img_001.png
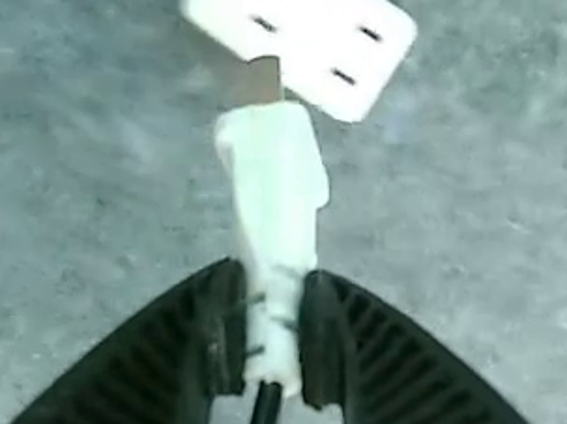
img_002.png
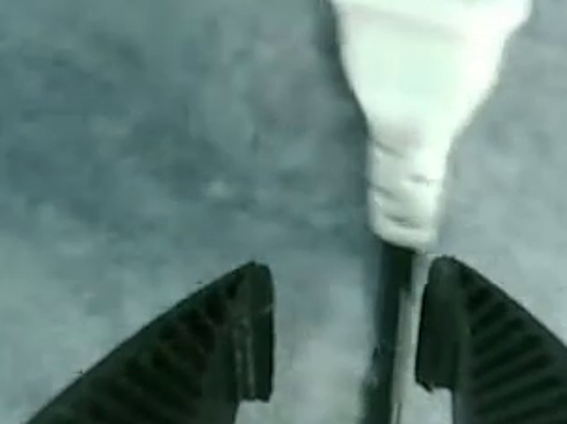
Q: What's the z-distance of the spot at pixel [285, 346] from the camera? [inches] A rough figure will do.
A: About 5 in.
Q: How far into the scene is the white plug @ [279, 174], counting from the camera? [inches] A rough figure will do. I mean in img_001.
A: The depth is 6 in.
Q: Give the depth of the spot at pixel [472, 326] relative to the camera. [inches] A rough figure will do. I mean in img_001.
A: Depth: 9 in.
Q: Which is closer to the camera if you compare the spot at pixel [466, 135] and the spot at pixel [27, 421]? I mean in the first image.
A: The spot at pixel [27, 421].
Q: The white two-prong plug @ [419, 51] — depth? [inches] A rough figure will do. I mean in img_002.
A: About 5 in.
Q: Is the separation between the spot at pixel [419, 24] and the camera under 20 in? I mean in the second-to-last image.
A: Yes.
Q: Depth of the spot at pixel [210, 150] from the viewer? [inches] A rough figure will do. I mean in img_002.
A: The camera is 5 in from the spot at pixel [210, 150].
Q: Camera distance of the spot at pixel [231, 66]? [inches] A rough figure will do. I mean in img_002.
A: The camera is 5 in from the spot at pixel [231, 66].
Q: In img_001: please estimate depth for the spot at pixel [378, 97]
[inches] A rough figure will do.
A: It's about 9 in away.
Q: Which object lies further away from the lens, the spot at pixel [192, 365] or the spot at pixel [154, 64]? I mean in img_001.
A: The farther one is the spot at pixel [154, 64].
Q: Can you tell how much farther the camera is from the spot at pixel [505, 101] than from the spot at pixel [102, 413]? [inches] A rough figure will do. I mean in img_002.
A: That's about 1 in.
